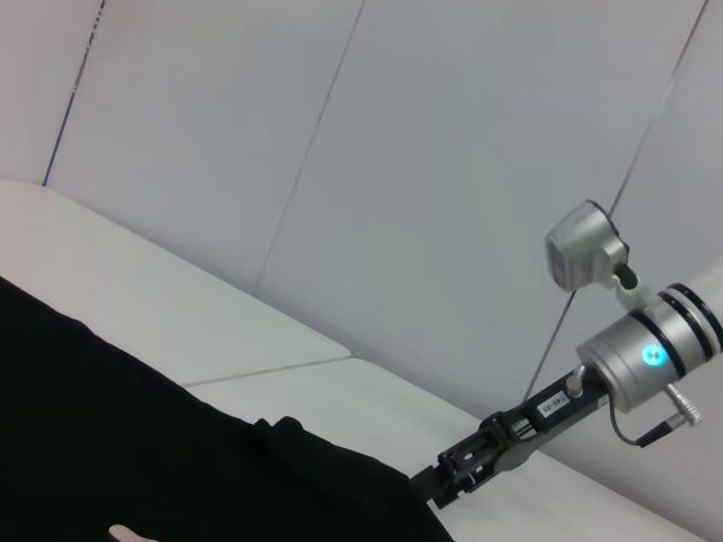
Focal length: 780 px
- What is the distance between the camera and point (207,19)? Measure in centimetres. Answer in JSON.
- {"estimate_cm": 101.7}
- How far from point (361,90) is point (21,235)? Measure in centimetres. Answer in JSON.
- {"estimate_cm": 42.1}
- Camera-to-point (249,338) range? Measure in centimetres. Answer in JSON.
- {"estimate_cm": 82.6}
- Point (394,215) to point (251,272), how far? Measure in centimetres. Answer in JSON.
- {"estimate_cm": 21.6}
